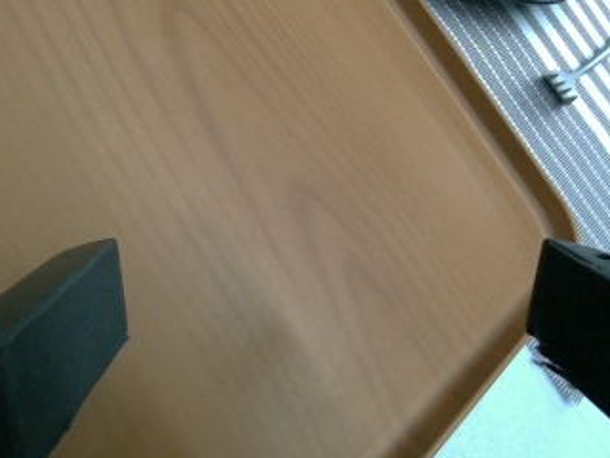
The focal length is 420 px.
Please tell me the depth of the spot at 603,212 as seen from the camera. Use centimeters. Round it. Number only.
25
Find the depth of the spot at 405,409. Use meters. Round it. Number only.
0.17
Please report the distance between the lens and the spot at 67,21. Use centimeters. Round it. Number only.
15
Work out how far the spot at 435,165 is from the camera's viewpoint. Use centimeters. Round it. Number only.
21
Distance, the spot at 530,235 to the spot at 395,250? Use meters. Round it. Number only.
0.08
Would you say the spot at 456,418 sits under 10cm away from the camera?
no
